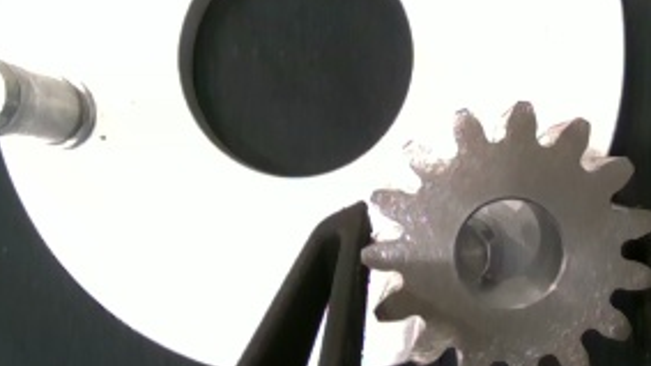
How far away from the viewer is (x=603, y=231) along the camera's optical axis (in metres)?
0.097

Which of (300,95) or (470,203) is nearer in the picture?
(470,203)

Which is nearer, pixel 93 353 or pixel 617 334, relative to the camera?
pixel 617 334

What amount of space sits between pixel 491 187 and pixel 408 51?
7.0 centimetres

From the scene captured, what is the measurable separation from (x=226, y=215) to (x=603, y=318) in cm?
8.9

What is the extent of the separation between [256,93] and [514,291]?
87 millimetres

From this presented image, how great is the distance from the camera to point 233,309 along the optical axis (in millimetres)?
162

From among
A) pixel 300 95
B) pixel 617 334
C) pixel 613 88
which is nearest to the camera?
pixel 617 334

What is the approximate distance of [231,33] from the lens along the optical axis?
171 millimetres

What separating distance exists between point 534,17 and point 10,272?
13.1 cm

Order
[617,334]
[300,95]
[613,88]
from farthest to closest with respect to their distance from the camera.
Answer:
[300,95] > [613,88] > [617,334]

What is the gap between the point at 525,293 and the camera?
0.100 m

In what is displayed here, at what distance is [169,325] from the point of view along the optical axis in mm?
165

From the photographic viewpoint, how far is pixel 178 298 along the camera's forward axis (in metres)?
0.165

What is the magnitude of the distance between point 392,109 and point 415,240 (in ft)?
0.217

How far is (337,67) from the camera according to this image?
0.545 feet

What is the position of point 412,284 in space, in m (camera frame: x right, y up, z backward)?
(0.012, -0.014, -0.101)

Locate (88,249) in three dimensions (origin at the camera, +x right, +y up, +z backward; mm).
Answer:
(-51, -15, -170)

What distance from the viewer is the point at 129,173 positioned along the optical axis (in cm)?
16.8

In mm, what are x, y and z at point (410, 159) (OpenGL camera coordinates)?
(12, 3, -102)

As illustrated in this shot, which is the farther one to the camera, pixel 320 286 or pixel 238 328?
pixel 238 328

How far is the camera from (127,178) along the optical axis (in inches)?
6.62
